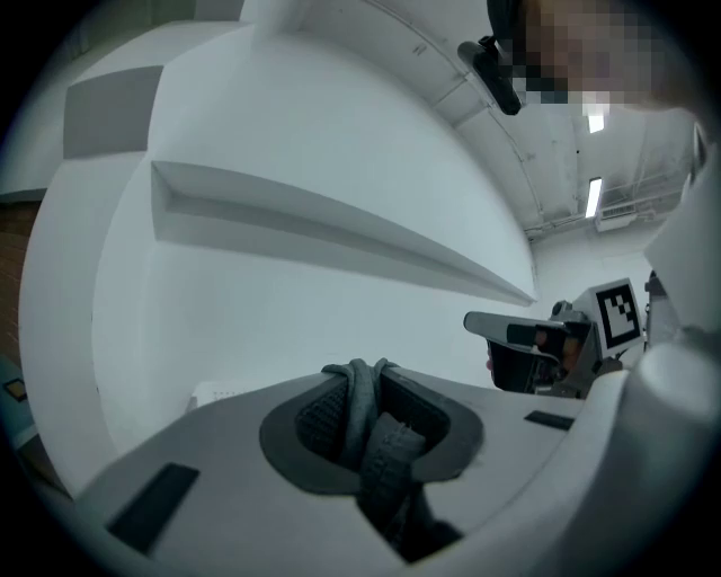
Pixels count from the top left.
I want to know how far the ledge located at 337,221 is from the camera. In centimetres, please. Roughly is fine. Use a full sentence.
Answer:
The estimated depth of the ledge located at 337,221 from the camera is 53 cm.
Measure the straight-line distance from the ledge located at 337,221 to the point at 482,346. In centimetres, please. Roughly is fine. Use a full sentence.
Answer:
In the real scene, the ledge located at 337,221 and the point at 482,346 are separated by 138 cm, point to point.
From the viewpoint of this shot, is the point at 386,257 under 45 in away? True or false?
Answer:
True.
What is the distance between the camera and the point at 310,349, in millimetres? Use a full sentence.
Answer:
The z-distance from the camera to the point at 310,349 is 491 mm.
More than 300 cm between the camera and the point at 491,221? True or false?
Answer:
False.
